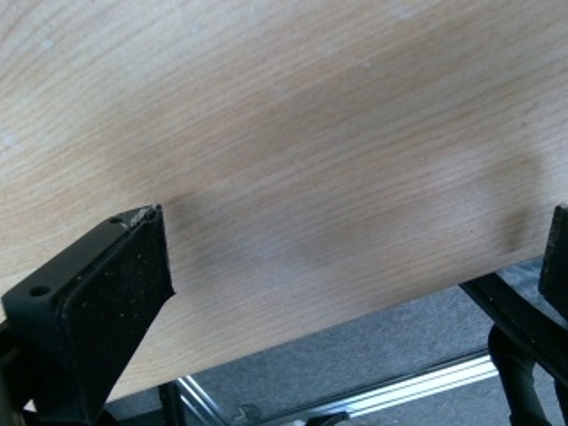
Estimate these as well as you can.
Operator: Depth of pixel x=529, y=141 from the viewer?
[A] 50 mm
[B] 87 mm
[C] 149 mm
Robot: B
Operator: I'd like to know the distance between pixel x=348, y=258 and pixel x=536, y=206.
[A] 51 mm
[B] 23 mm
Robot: A
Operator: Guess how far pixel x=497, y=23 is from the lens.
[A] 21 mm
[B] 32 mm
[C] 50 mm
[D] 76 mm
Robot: D
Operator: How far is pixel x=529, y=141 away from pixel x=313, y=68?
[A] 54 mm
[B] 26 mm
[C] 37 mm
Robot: A
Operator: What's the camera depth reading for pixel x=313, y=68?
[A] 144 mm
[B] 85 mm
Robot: B
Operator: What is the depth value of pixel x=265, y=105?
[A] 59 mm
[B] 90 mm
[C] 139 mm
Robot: B
